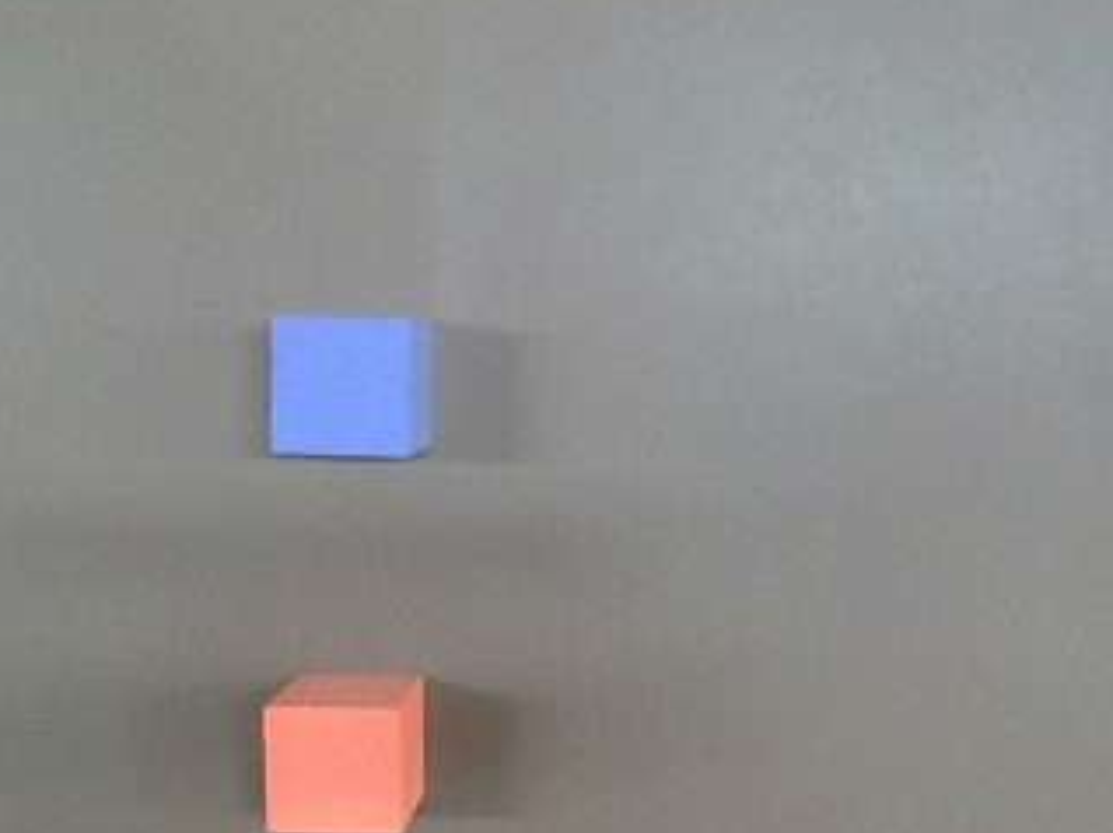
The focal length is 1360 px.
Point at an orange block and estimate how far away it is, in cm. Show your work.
Pixel: (344, 740)
Endpoints: (264, 756), (421, 756)
Span in pixels = 421 - 264 = 157 px
Actual span ≈ 7.0 cm
Depth = focal length * actual span / span in pixels = 1360 * 7.0 / 157 = 60.6 cm
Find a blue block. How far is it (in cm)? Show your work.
Pixel: (355, 376)
Endpoints: (351, 320), (351, 456)
Span in pixels = 456 - 320 = 136 px
Actual span ≈ 5.9 cm
Depth = focal length * actual span / span in pixels = 1360 * 5.9 / 136 = 59.0 cm
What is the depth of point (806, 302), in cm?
63.8
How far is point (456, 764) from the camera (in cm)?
67.5
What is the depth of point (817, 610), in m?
0.661
